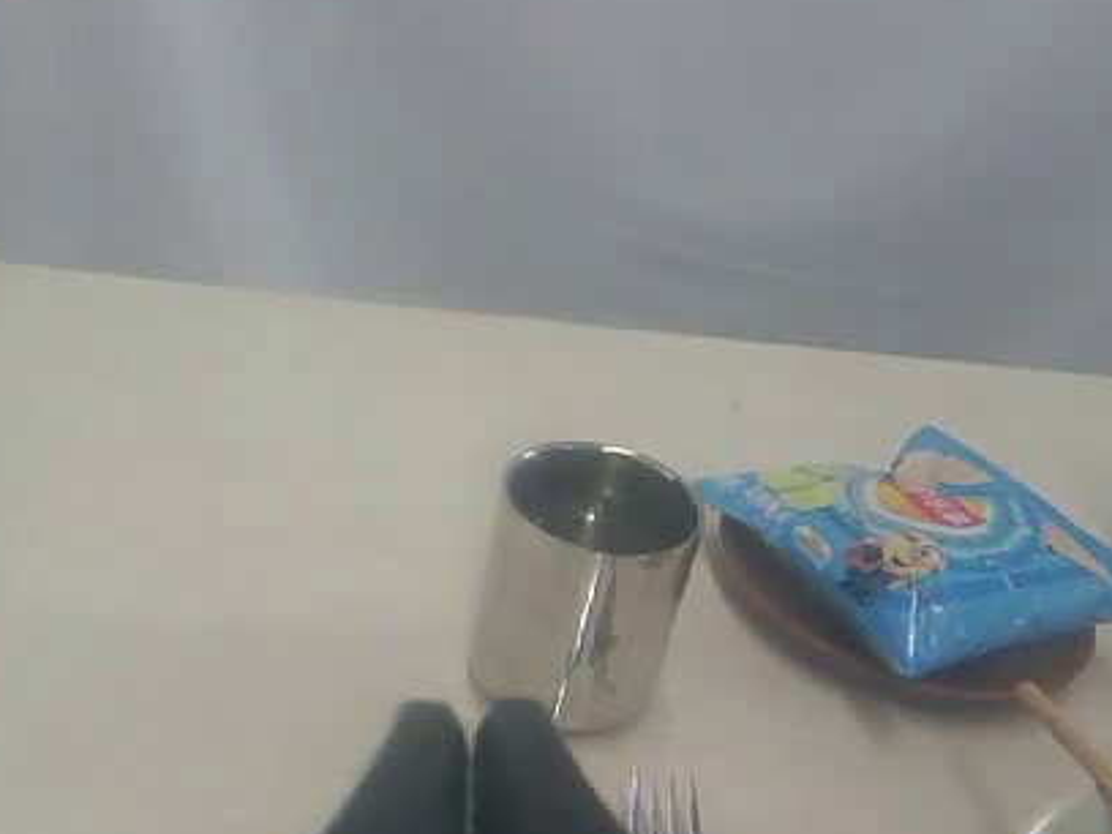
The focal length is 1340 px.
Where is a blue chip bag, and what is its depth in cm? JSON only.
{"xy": [941, 554], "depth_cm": 50.1}
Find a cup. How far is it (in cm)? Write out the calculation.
Position in the image: (614, 560)
Edge pixels: (489, 569), (676, 605)
Apparent span = √((676 - 489)² + (605 - 569)²) = 190 px
Real span ≈ 6.3 cm
Distance from the camera = focal length × real span / apparent span = 1340 × 6.3 / 190 = 44.4 cm
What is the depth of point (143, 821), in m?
0.406
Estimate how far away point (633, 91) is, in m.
1.052
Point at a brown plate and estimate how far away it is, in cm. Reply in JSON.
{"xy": [761, 587], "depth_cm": 53.2}
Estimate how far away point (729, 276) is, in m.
1.153
